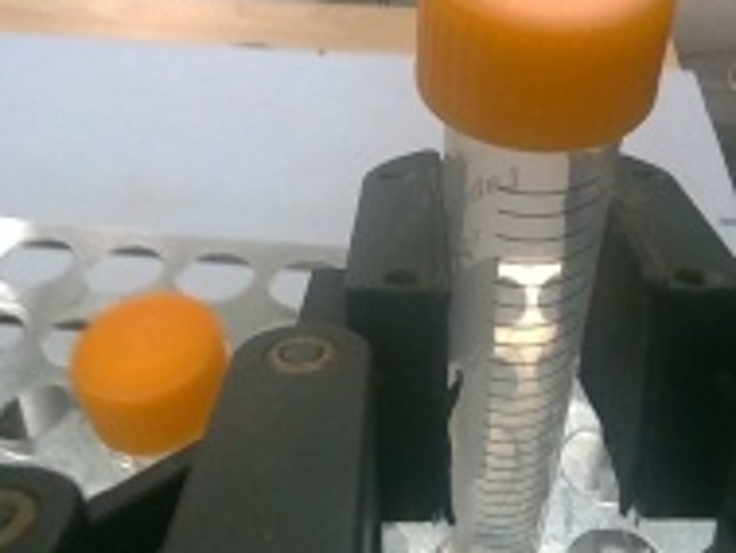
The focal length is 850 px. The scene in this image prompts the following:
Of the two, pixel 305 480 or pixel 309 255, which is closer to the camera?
pixel 305 480

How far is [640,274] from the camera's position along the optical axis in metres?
0.078

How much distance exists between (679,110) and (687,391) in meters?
0.355

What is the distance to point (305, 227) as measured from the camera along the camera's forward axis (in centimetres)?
34.2

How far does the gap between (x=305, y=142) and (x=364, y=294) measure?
0.317 meters

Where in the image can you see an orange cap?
(543, 21)

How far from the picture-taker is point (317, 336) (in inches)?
3.01

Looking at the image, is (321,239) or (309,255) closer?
(309,255)

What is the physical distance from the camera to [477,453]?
0.100 metres

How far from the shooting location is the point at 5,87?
43.1cm

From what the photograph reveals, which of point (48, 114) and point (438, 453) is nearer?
point (438, 453)

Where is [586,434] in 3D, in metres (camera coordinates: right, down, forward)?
(0.045, 0.033, 0.173)

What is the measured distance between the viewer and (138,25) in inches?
20.46

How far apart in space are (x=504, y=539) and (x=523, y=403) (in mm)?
29

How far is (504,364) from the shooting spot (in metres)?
0.090

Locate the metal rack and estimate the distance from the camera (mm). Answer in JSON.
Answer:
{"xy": [110, 278], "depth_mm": 214}

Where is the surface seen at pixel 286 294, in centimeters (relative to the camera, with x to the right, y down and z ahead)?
(-1.9, 0.4, 20.9)

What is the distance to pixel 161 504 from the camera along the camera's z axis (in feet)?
0.235
